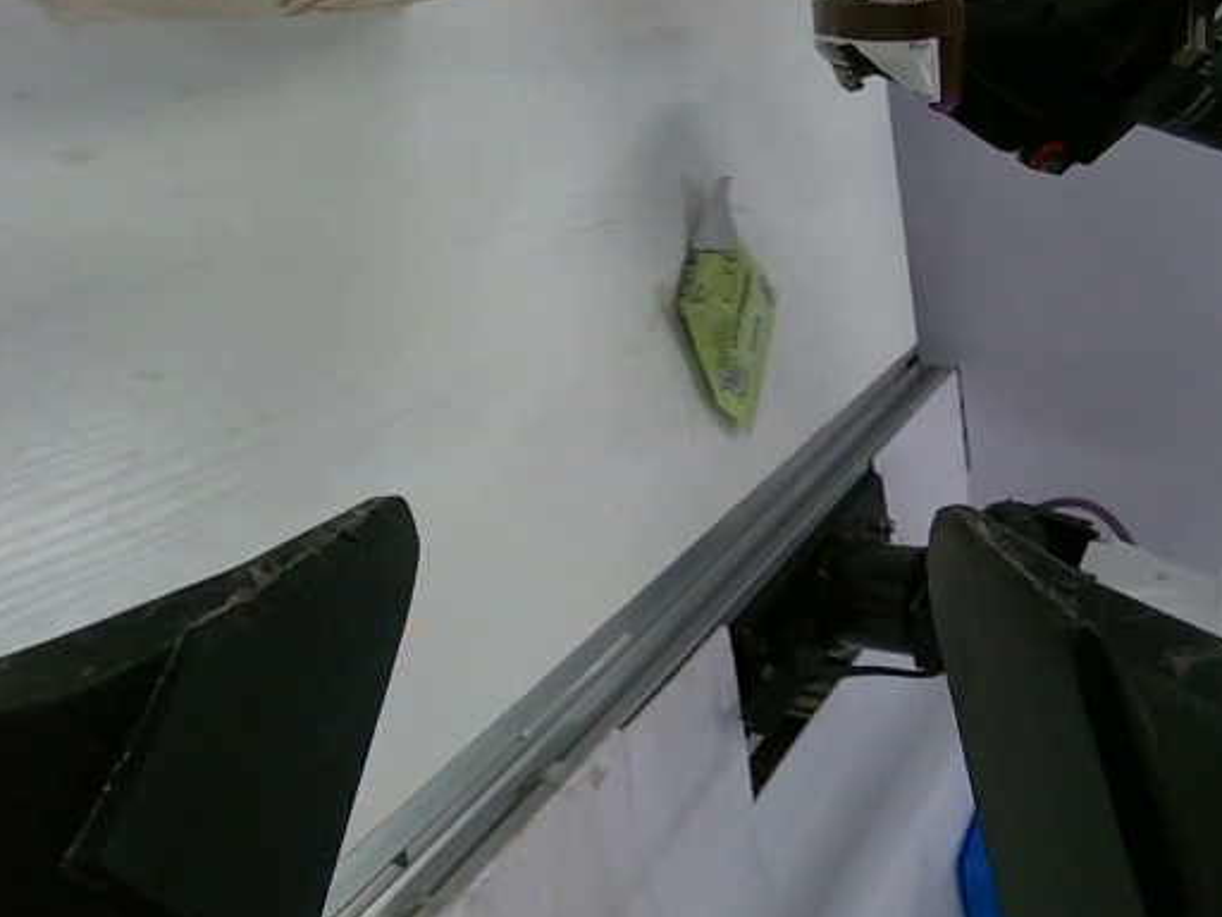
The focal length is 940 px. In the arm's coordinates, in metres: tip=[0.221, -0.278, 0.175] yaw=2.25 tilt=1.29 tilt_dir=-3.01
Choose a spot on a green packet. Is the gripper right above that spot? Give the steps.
Green packet: pixel (726, 299)
Going straight down, the gripper lands at: (127, 509)
Offset right in the image ~ 0.250 m
Offset up in the image ~ 0.092 m
Image right, in the arm's axes = (cos(yaw), sin(yaw)) = (cos(2.25), sin(2.25)) = (-0.628, 0.778)
Image up, in the arm's axes = (-sin(yaw), cos(yaw)) = (-0.778, -0.628)
Move = offset right * image right + offset up * image up = 0.250 * (-0.628, 0.778) + 0.092 * (-0.778, -0.628) = (-0.229, 0.137) m
Goal = tip + move = (0.221, -0.278) + (-0.229, 0.137) = (-0.008, -0.141) m
Length of the move = sqrt((-0.229)**2 + 0.137**2) = 0.267 m
Lined up (within 0.02 m)? 0.267 >= 0.02, so no
